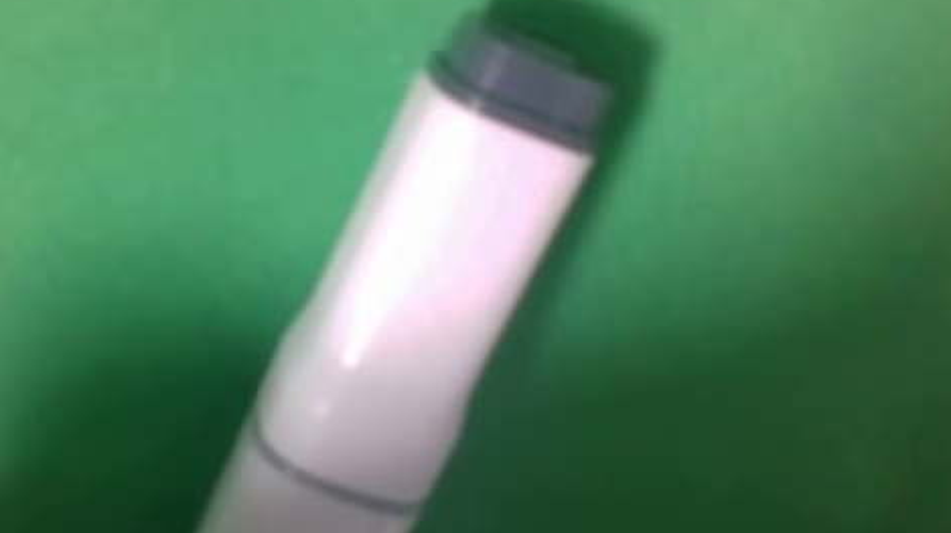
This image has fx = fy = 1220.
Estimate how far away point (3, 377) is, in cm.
10.6
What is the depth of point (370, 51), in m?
0.093
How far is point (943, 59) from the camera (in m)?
0.090
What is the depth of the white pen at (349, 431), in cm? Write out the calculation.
Physical size: about 1.6 cm
Opposite edges: (261, 387), (437, 475)
Size in the image = sqrt((437 - 261)^2 + (475 - 387)^2) = 197 px
Distance = focal length * physical size / size in the image = 1220 * 1.6 / 197 = 9.9 cm
